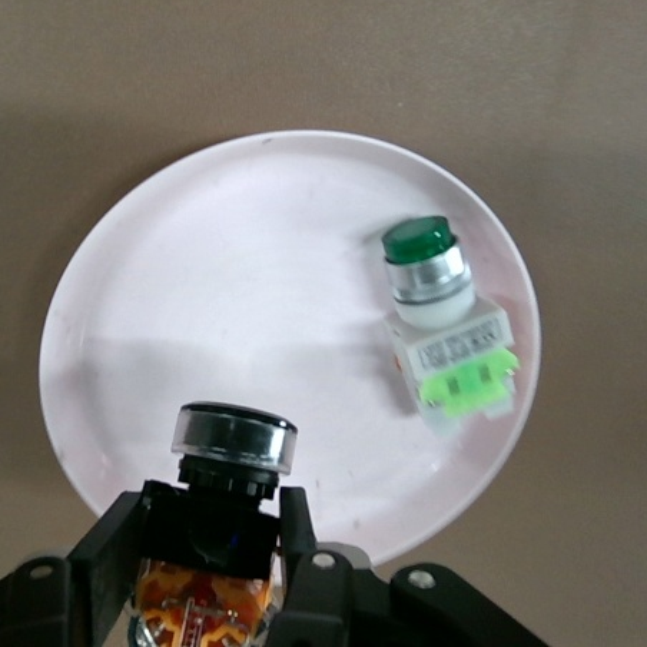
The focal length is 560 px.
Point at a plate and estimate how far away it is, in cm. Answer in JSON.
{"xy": [229, 285], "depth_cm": 20.1}
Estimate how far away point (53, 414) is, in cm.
20.1
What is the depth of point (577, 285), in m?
0.217
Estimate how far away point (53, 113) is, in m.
0.179
